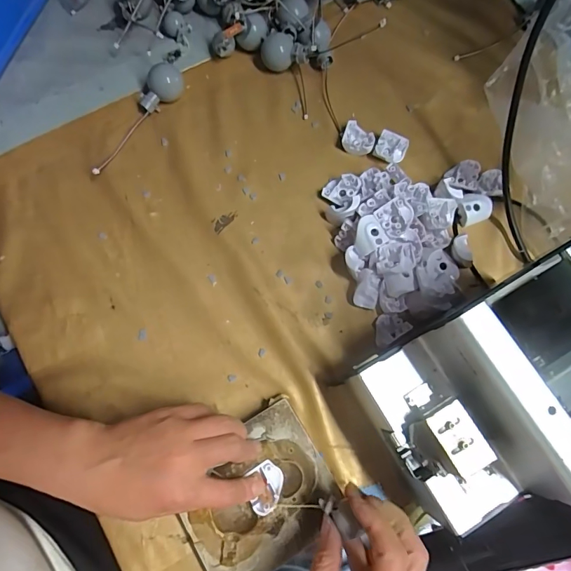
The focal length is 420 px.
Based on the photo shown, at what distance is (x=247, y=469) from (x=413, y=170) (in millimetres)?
347

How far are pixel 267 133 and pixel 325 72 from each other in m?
0.10

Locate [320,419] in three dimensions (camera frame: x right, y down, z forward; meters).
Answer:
(0.031, 0.116, 0.360)

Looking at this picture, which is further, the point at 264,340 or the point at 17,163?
the point at 17,163

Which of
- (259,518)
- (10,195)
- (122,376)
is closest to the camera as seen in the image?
(259,518)

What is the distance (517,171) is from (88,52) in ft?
1.62

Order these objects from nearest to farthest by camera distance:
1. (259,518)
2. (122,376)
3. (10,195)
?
(259,518) → (122,376) → (10,195)

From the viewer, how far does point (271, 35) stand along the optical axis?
45.8 centimetres

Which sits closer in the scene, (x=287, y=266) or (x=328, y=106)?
(x=287, y=266)

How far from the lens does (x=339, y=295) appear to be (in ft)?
1.31

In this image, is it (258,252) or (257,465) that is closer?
(257,465)

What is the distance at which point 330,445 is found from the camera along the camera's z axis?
1.169ft

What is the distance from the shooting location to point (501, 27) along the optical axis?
0.52m

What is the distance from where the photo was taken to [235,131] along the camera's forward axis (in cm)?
45.5

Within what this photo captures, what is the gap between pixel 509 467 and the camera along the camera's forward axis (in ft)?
0.92

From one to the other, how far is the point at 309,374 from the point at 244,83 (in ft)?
1.10

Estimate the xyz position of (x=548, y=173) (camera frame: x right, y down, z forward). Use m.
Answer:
(0.255, -0.108, 0.402)

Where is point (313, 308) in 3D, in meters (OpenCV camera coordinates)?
(0.027, 0.022, 0.396)

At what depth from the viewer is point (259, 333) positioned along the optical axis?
38.1cm

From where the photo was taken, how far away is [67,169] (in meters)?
0.44

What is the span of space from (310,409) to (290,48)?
0.39 metres

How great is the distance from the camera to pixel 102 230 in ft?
1.38

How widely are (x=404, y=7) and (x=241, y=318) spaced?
0.44 metres
